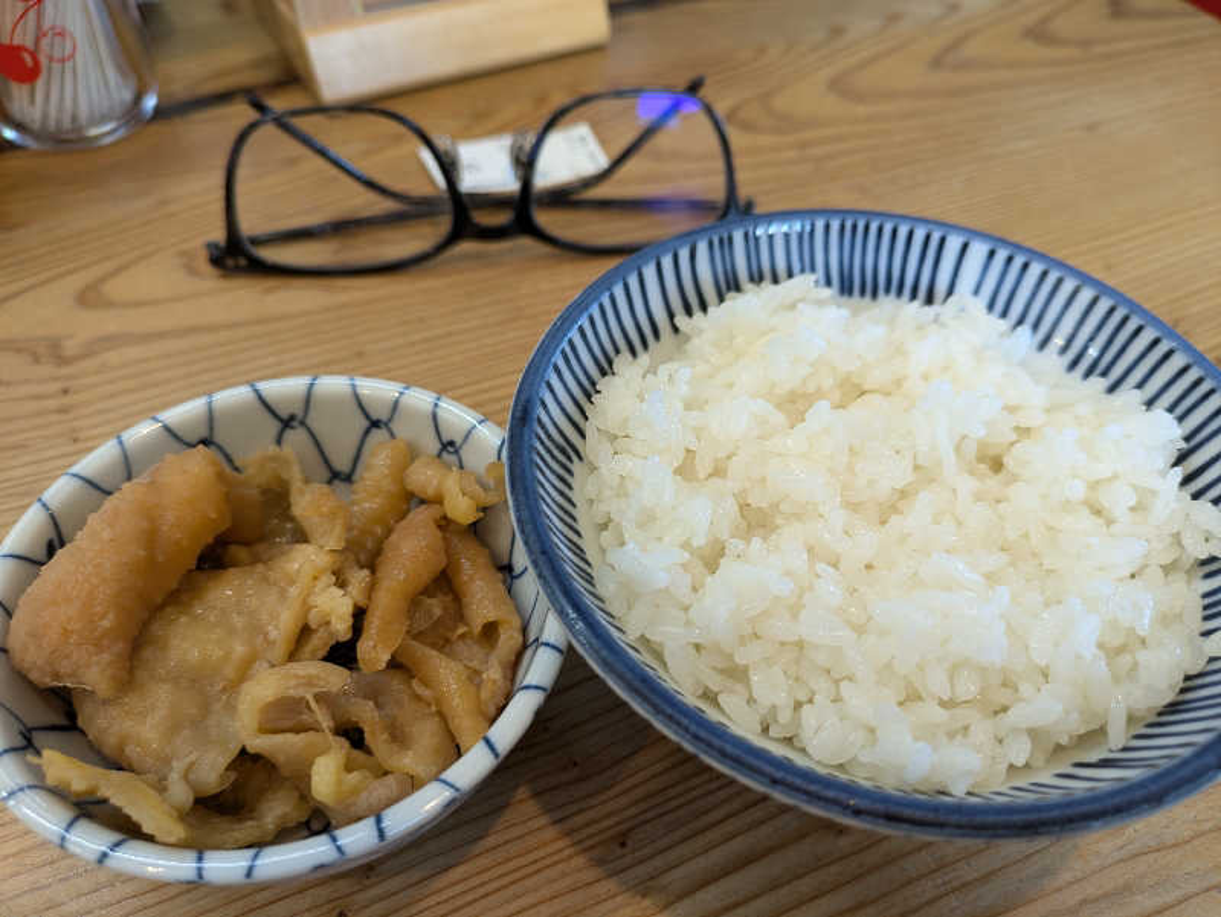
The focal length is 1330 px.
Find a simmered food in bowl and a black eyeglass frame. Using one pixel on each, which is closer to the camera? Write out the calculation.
Simmered food in bowl: pixel (270, 641), depth ≈ 23.7 cm
Black eyeglass frame: pixel (454, 196), depth ≈ 33.3 cm
Compare the depths: 23.7 < 33.3
Answer: simmered food in bowl
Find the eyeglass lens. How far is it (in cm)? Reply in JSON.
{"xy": [338, 193], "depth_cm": 35.8}
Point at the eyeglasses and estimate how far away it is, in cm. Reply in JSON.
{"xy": [428, 206], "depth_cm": 35.3}
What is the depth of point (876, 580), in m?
0.237
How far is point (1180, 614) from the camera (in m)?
0.236
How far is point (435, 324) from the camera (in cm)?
32.4
